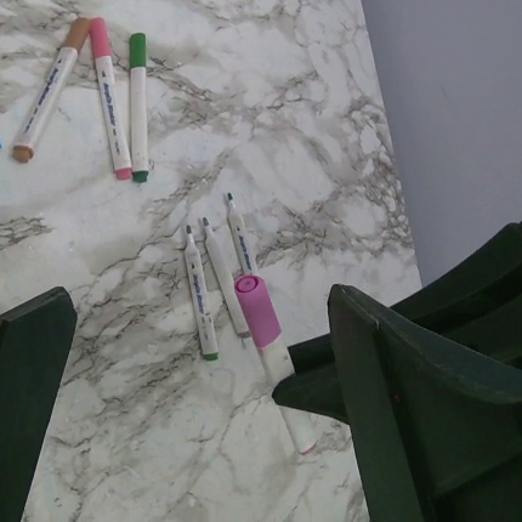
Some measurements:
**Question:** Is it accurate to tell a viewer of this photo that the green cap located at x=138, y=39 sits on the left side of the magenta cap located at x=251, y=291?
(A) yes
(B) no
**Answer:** A

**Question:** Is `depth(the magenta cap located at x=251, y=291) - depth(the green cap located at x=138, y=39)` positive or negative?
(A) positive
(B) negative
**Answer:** B

